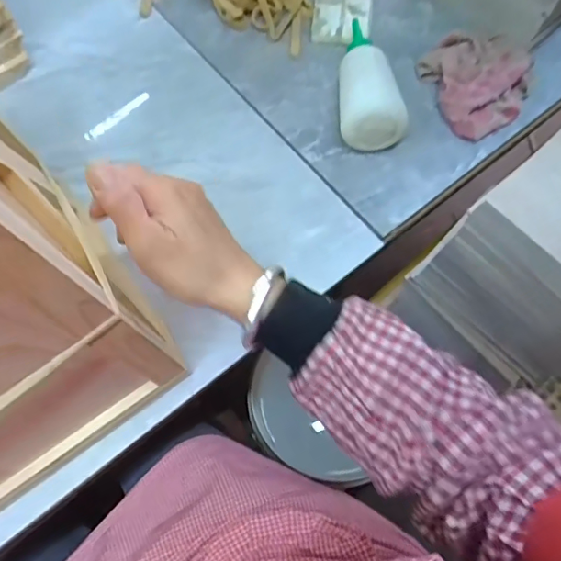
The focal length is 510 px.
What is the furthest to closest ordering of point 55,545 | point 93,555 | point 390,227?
1. point 55,545
2. point 93,555
3. point 390,227

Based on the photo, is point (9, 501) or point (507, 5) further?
point (507, 5)

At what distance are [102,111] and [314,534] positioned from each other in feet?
1.586

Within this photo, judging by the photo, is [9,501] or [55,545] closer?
[9,501]

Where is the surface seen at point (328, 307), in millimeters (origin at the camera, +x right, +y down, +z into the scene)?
(31, 18, 335)

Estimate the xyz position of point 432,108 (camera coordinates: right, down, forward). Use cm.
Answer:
(16.2, -18.3, 54.6)

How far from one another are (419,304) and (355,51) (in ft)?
1.101

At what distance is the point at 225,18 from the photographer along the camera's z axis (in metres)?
0.594

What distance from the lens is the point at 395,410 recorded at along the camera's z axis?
12.51 inches

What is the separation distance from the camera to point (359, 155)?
529mm

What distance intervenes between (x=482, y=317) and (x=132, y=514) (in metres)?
0.455

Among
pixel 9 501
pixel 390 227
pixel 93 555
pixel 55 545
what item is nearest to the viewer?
pixel 9 501

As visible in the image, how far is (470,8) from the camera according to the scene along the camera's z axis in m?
0.562

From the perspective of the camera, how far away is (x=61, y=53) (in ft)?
1.909

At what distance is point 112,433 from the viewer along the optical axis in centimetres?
42.9

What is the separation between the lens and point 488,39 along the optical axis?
22.25 inches

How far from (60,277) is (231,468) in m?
0.380

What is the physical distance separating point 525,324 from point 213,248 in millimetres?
382

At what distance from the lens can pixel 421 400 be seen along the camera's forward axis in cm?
31.3

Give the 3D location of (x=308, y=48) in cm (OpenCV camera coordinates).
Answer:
(3.2, -26.2, 58.3)

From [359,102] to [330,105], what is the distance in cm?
7.0

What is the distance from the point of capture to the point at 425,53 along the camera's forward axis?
1.845ft

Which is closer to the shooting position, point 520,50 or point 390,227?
point 390,227
